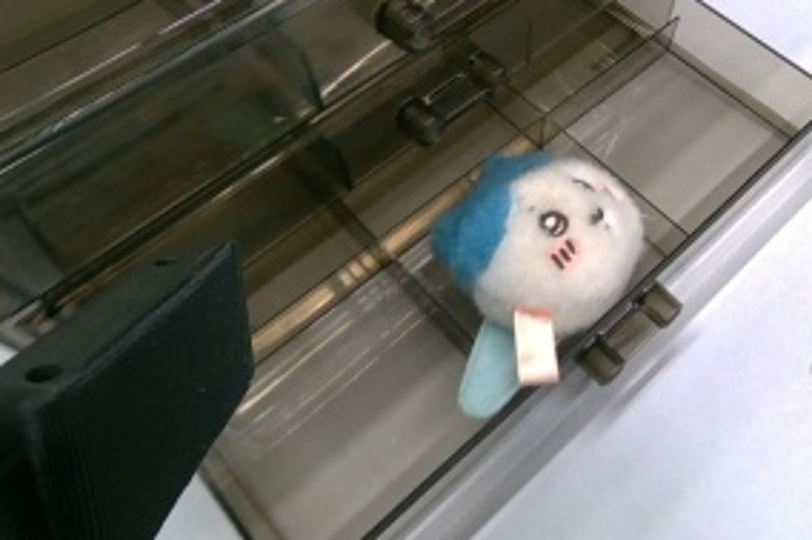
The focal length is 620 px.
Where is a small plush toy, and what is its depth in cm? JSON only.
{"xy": [538, 238], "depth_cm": 16.6}
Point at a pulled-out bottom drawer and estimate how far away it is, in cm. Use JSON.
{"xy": [358, 478], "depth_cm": 17.4}
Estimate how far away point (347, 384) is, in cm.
18.7
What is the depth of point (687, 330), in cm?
19.6
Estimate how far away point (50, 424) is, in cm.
5.6
